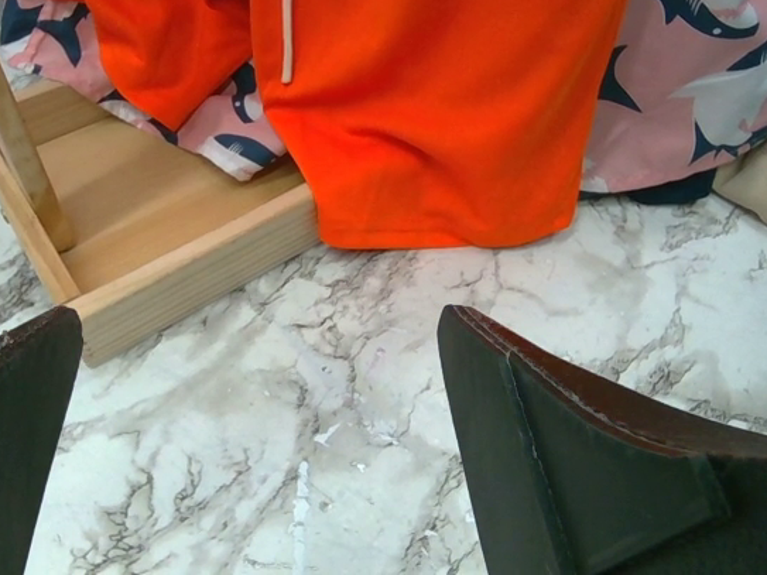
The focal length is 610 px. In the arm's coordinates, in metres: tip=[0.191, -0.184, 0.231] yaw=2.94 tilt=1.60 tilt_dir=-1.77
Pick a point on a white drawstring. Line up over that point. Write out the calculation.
White drawstring: at (288, 24)
Going straight down, the gripper lands at: (283, 563)
Error right in the picture: about 0.005 m
Error up in the picture: about 0.314 m
Picture right, in the arm's axes = (cos(yaw), sin(yaw)) = (cos(2.94), sin(2.94)) = (-0.980, 0.200)
Picture up, in the arm's axes = (-sin(yaw), cos(yaw)) = (-0.200, -0.980)
Move = error right * picture right + error up * picture up = 0.005 * (-0.980, 0.200) + 0.314 * (-0.200, -0.980) = (-0.068, -0.307) m
New position = tip + move = (0.191, -0.184) + (-0.068, -0.307) = (0.123, -0.491) m
Length of the move = sqrt((-0.068)^2 + (-0.307)^2) = 0.314 m
Lined up to begin with (within 0.02 m)? 0.314 >= 0.02, so no
